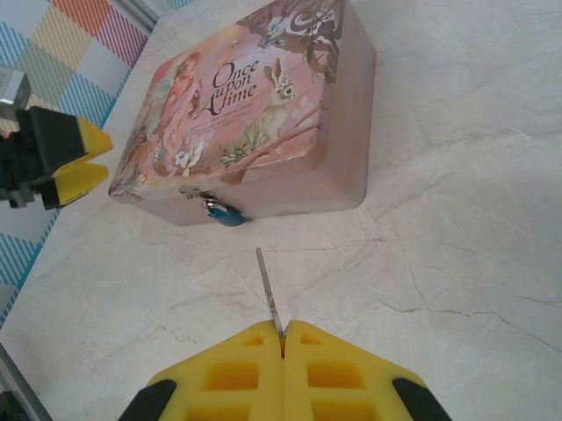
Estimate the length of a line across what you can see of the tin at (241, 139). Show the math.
Physical size: about 18.7 cm
Endpoints: (241, 18), (241, 213)
Apparent size = 213 - 18 = 195 px
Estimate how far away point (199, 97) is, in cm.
32.1
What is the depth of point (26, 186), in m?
0.303
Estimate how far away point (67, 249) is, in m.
0.561
